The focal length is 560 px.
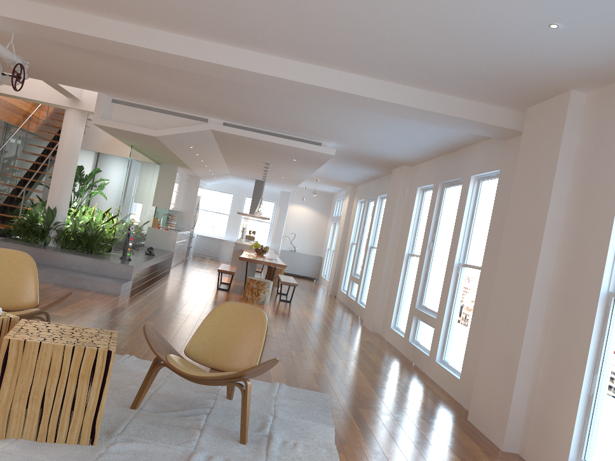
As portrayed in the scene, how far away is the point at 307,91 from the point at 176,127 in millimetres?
3417

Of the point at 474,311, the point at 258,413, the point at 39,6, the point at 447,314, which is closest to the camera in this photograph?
the point at 258,413

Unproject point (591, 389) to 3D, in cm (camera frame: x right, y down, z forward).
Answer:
(185, 104, 367)

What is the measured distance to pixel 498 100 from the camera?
4908mm

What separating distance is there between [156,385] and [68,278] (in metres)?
4.14

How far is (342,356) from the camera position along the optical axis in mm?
6617

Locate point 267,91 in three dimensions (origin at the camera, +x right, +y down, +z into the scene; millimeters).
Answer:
(-411, -1444, 5826)

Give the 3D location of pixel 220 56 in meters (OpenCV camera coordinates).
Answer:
(-0.75, -1.50, 4.86)

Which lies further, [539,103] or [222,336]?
[539,103]

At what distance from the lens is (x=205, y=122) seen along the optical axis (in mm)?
8076

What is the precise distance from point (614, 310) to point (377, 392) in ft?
7.67

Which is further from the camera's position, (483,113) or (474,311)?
(474,311)

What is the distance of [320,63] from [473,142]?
7.71 ft

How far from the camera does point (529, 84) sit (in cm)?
437

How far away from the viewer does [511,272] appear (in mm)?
4679

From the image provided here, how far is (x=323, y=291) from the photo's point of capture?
14.1 metres

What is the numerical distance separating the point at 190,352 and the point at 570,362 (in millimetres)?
2611

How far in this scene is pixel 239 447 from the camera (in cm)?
335

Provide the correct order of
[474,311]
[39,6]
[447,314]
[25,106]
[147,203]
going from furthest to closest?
[147,203] > [25,106] > [447,314] > [474,311] > [39,6]

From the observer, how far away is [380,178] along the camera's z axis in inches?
440

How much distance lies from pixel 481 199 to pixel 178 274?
23.7 feet

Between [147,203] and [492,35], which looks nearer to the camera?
[492,35]

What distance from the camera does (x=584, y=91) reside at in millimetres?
4271
